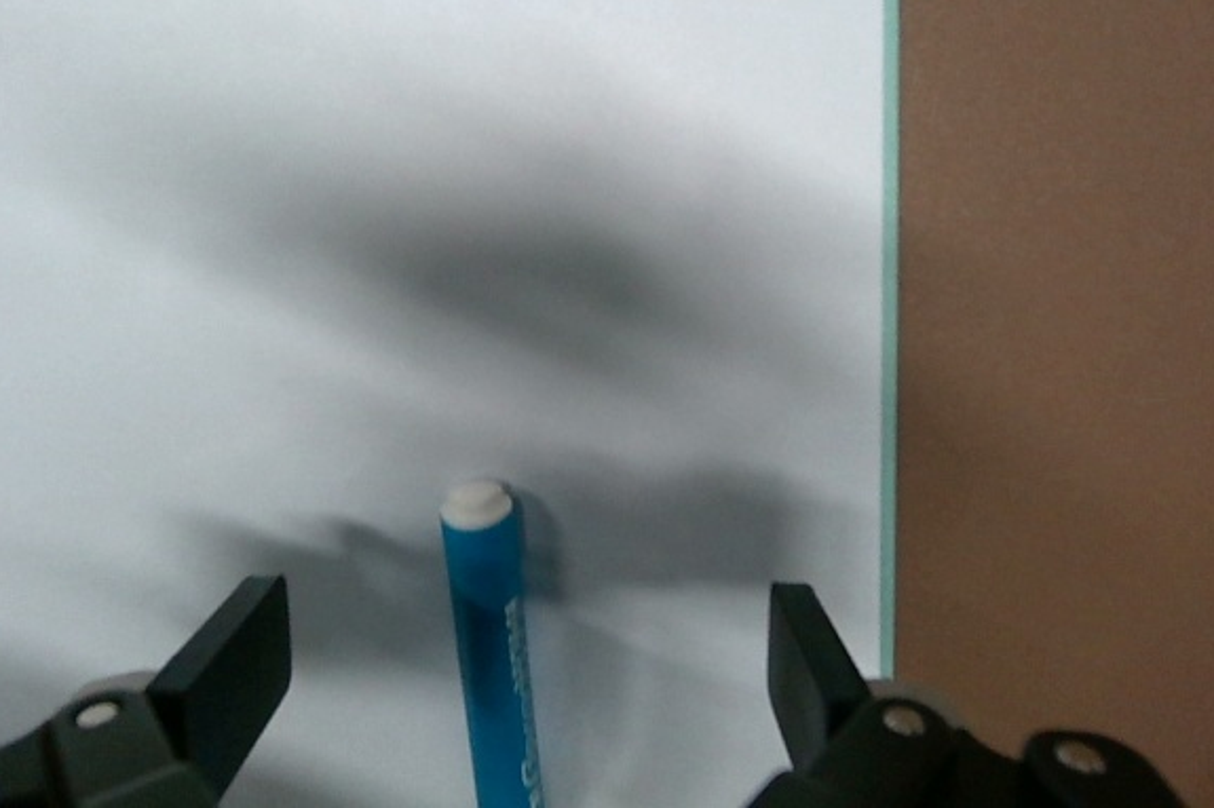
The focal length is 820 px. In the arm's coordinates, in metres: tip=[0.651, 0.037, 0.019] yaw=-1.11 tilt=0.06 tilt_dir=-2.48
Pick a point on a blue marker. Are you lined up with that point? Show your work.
Blue marker: at (480, 513)
Where the gripper would land: (539, 553)
Error right in the image ≈ -0.012 m
Error up in the image ≈ 0.014 m
Image right, in the arm's axes = (cos(yaw), sin(yaw)) = (cos(-1.11), sin(-1.11)) = (0.445, -0.896)
Image up, in the arm's axes = (-sin(yaw), cos(yaw)) = (0.896, 0.445)
Move = error right × image right + error up × image up = -0.012 × (0.445, -0.896) + 0.014 × (0.896, 0.445) = (0.007, 0.017) m
Target = tip + move = (0.651, 0.037) + (0.007, 0.017) = (0.658, 0.054) m
Distance to move = √(0.007² + 0.017²) = 0.018 m
Lined up (within 0.02 m)? 0.018 < 0.02, so yes
